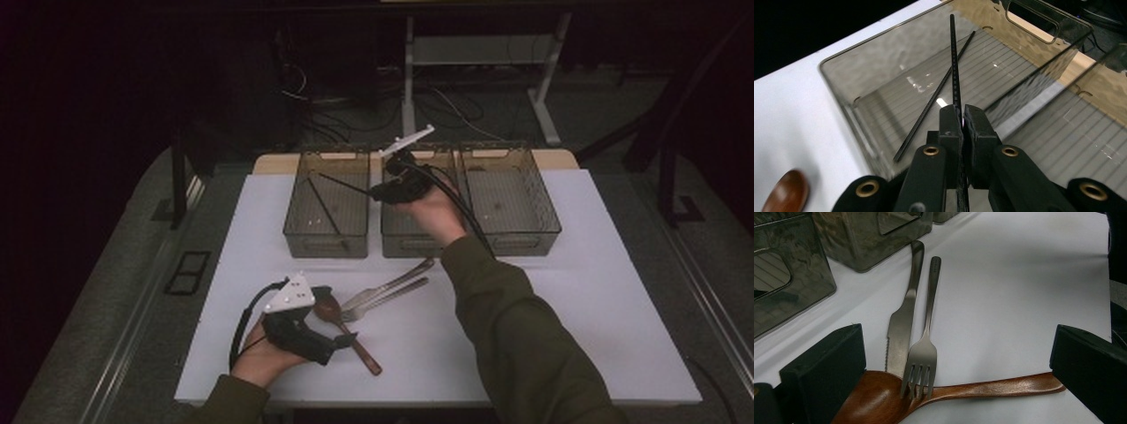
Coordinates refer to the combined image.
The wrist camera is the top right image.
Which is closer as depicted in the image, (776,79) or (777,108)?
(777,108)

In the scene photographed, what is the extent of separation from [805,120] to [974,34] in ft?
0.942

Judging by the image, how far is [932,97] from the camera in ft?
0.860

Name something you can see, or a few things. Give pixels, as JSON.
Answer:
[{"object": "thin black chopstick", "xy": [955, 62]}]

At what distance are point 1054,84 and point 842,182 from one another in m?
0.290

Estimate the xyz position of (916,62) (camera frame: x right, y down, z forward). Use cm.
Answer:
(-3.7, -6.6, 29.1)

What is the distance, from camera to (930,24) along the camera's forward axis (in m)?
0.262

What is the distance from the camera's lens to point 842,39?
0.352 meters

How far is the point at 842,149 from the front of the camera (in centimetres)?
23.7

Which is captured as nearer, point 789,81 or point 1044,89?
point 1044,89

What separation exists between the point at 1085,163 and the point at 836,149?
28.5 cm

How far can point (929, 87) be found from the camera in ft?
0.894

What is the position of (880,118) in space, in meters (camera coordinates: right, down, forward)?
(-0.080, 0.016, 0.255)

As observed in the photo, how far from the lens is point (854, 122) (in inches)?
6.76

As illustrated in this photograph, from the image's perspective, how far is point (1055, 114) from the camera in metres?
0.233

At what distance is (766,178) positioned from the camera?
0.227m

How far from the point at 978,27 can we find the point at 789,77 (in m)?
0.323
